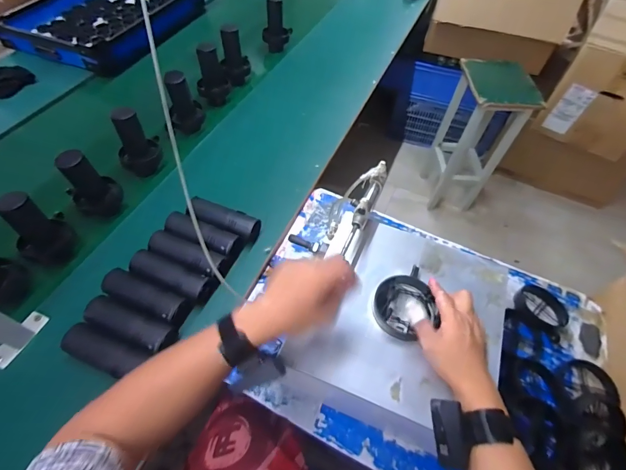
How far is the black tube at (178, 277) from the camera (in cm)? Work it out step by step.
Edges: (131, 259), (211, 295)
True size: about 17.1 cm
Size in the image = sqrt((211 - 131)^2 + (295 - 259)^2) = 88 px
Focal length: about 340 px
Depth = focal length * true size / size in the image = 340 * 17.1 / 88 = 66.1 cm
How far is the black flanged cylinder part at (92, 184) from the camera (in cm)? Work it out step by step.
Edges: (55, 158), (117, 213)
True size: about 17.9 cm
Size in the image = sqrt((117 - 55)^2 + (213 - 158)^2) = 83 px
Depth = focal length * true size / size in the image = 340 * 17.9 / 83 = 73.3 cm
